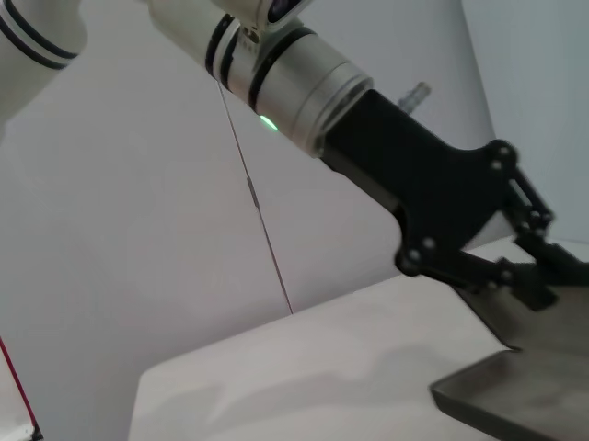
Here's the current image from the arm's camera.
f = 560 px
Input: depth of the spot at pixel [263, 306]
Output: 81.1 centimetres
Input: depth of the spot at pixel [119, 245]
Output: 76.2 centimetres
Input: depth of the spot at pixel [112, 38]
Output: 71.0 centimetres
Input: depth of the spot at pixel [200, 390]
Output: 62.7 centimetres
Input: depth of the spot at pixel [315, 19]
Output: 75.4 centimetres
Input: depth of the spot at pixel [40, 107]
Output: 71.1 centimetres
